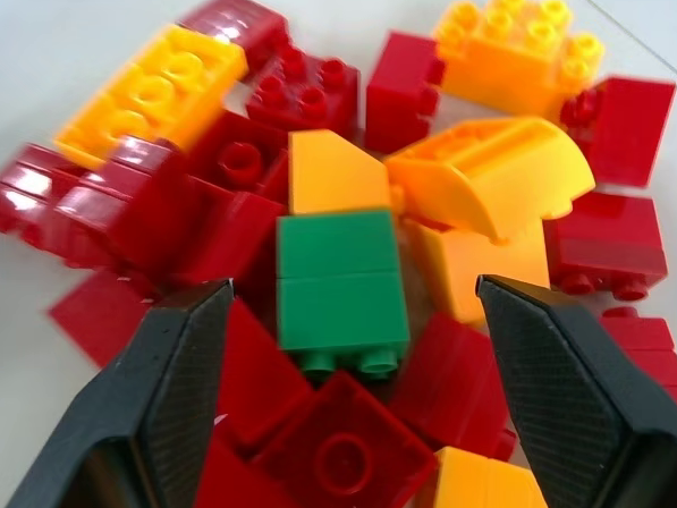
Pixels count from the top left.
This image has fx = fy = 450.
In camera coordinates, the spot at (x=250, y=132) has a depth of fifteen centimetres.
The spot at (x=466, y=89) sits eighteen centimetres from the camera.
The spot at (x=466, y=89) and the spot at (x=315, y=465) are fifteen centimetres apart.
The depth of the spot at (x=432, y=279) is thirteen centimetres.
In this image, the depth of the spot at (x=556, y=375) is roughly seven centimetres.
